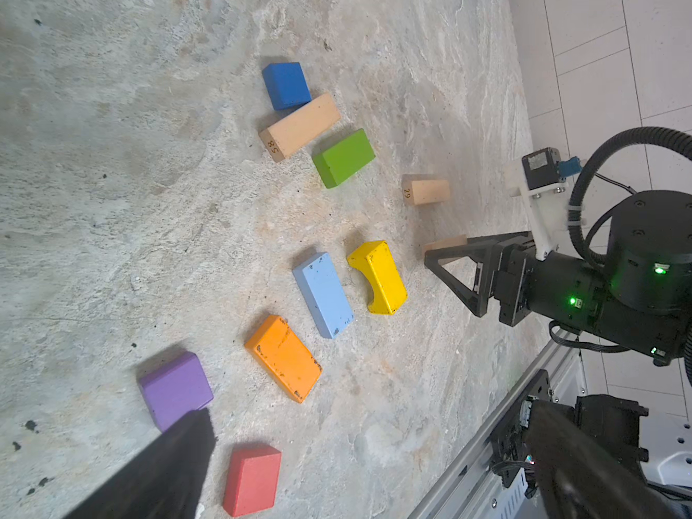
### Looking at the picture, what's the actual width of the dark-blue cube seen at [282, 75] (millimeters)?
31 millimeters

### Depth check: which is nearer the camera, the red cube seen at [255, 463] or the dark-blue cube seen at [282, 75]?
The red cube

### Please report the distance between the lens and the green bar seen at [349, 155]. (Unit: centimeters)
31.8 centimeters

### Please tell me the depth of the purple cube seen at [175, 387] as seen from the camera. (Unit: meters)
0.199 meters

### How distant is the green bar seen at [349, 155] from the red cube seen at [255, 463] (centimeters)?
23.0 centimeters

